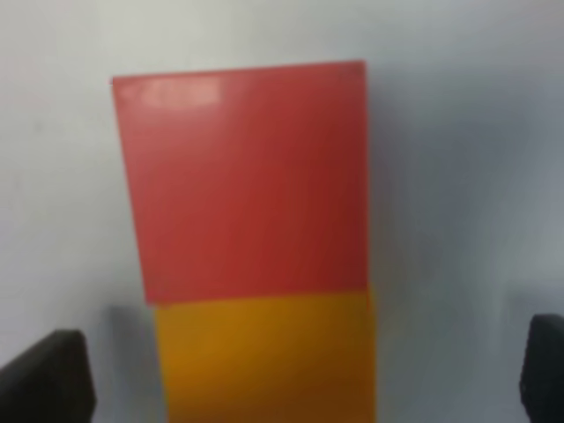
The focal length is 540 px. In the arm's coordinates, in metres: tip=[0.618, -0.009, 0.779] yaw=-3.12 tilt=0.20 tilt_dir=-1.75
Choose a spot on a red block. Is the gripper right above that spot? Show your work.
Red block: at (247, 185)
Spot straight below the gripper: (295, 345)
Offset right in the picture ≈ -0.011 m
Offset up in the picture ≈ 0.038 m
Picture right, in the arm's axes = (cos(yaw), sin(yaw)) = (cos(-3.12), sin(-3.12)) = (-1.000, -0.022)
Picture up, in the arm's axes = (-sin(yaw), cos(yaw)) = (0.022, -1.000)
Move = offset right × picture right + offset up × picture up = -0.011 × (-1.000, -0.022) + 0.038 × (0.022, -1.000) = (0.012, -0.038) m
New position = tip + move = (0.618, -0.009) + (0.012, -0.038) = (0.630, -0.047) m
Distance to move = √(0.012² + (-0.038)²) = 0.040 m
Lined up (within 0.02 m)? 0.040 ≥ 0.02, so no
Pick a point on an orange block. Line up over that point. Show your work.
Orange block: at (264, 361)
Spot straight below the gripper: (295, 345)
Offset right in the picture ≈ -0.007 m
Offset up in the picture ≈ 0.001 m
Picture right, in the arm's axes = (cos(yaw), sin(yaw)) = (cos(-3.12), sin(-3.12)) = (-1.000, -0.022)
Picture up, in the arm's axes = (-sin(yaw), cos(yaw)) = (0.022, -1.000)
Move = offset right × picture right + offset up × picture up = -0.007 × (-1.000, -0.022) + 0.001 × (0.022, -1.000) = (0.007, -0.001) m
New position = tip + move = (0.618, -0.009) + (0.007, -0.001) = (0.625, -0.010) m
Distance to move = √(0.007² + (-0.001)²) = 0.007 m
Already lined up (within 0.02 m)? 0.007 < 0.02, so yes
